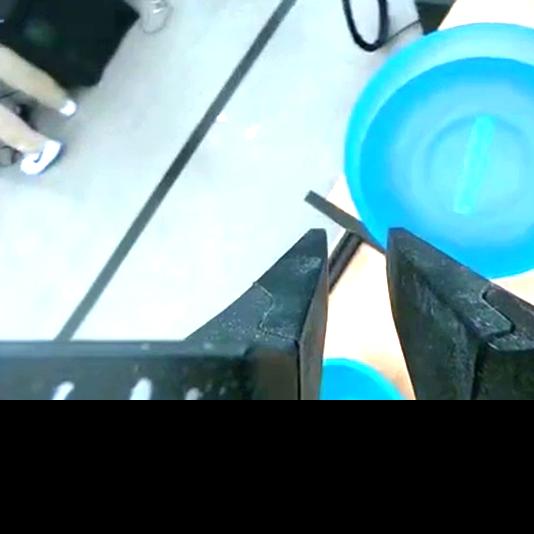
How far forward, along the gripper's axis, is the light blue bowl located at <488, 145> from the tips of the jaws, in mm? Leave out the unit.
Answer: 211
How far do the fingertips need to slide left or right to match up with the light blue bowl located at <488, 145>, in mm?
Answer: right: 111
